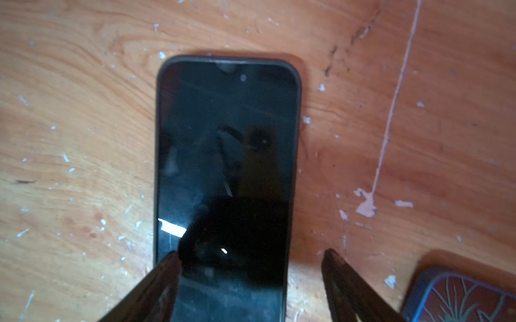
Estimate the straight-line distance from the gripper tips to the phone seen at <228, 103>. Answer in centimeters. around 7.9 cm
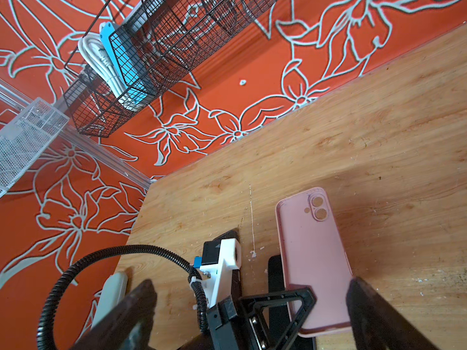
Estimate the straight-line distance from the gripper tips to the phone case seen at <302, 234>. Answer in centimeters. around 13.2 cm
